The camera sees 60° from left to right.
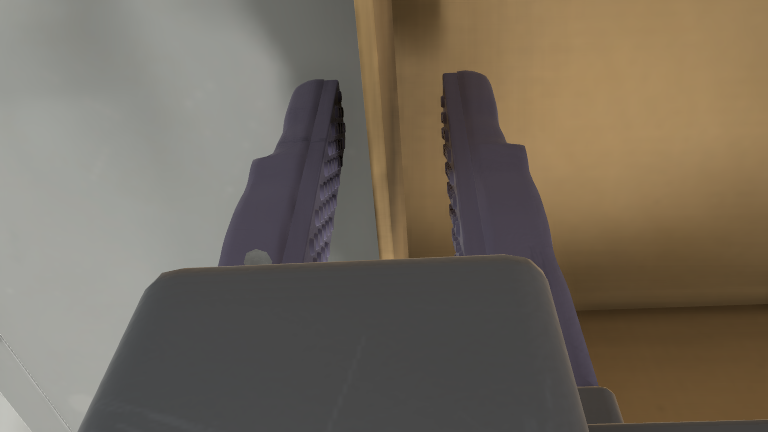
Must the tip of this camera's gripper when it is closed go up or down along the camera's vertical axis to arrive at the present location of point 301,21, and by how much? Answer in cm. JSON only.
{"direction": "up", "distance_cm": 2.6}

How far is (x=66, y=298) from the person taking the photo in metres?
0.245

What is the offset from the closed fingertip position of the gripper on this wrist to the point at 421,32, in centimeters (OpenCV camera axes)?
(0.8, -2.3, 1.5)

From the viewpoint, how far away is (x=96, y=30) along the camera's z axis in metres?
0.186

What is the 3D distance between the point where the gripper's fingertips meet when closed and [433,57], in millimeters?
28

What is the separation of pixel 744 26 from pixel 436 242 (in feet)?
0.354

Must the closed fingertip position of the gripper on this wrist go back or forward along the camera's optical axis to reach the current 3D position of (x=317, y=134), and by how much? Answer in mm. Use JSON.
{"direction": "back", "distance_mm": 28}

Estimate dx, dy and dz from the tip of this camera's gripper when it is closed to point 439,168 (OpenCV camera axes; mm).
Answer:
(15, 13, 39)

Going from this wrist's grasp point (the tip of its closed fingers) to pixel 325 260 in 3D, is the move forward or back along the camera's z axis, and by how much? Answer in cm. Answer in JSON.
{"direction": "back", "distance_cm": 4.3}

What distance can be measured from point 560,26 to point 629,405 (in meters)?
0.114

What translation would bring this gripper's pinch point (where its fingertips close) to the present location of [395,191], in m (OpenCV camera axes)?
(0.000, 0.022, -0.017)

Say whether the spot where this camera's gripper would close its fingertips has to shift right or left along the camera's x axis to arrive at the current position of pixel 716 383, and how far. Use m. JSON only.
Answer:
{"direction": "right", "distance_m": 0.101}

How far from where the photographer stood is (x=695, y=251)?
22.1cm

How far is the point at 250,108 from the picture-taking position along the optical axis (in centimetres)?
19.9

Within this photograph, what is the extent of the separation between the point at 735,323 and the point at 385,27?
0.167m

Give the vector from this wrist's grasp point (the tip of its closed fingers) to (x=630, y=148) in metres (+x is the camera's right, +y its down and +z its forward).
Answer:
(0.072, 0.007, 0.033)

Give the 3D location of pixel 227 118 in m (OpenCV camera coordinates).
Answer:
(-0.047, -0.029, 0.201)

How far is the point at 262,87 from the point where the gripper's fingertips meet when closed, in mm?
48

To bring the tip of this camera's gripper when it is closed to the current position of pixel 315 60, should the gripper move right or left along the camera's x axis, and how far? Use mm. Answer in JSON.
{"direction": "left", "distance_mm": 22}

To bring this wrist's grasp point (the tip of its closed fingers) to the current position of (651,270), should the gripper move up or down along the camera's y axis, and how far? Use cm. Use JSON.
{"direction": "down", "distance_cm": 4.6}
